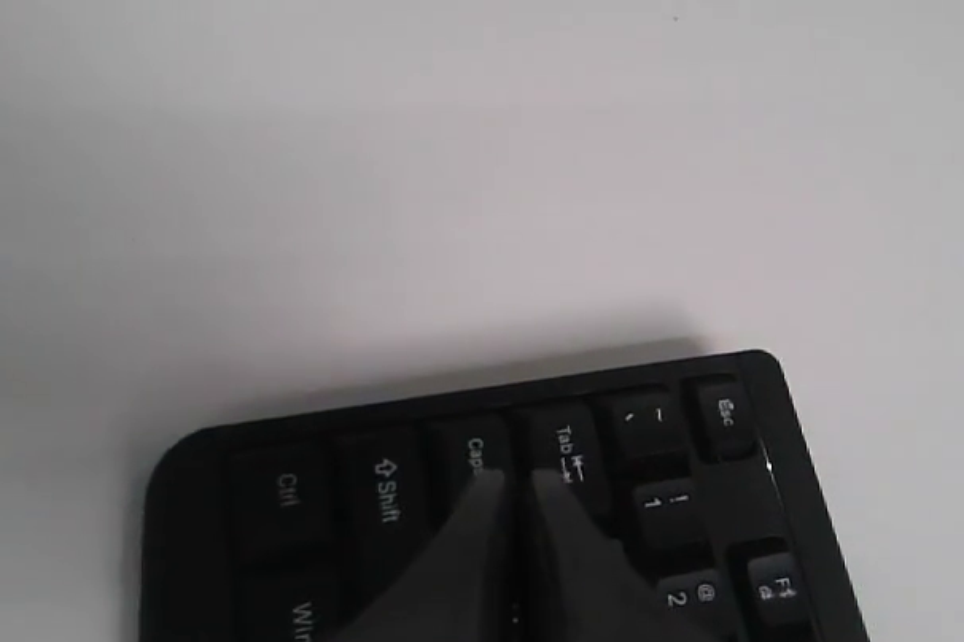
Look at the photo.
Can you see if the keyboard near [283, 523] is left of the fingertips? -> Yep.
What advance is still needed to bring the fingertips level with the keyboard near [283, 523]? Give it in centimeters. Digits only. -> 2.7
